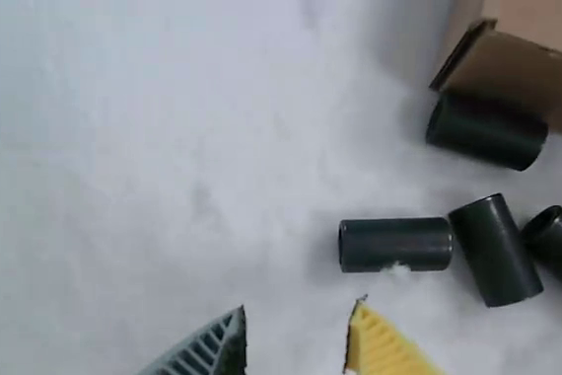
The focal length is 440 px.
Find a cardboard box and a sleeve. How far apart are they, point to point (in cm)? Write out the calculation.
Cardboard box: at (516, 69), depth ~ 13.3 cm
Sleeve: at (394, 245), depth ~ 14.2 cm
Gap in the image plane ~ 6.2 cm
Depth gap = 14.2 - 13.3 = 0.9 cm
Total distance = sqrt(gap in the image plane**2 + depth gap**2) = sqrt(6.2**2 + 0.9**2) = 6.3 cm
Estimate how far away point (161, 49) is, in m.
0.17
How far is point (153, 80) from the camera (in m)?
0.17
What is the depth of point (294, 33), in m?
0.17
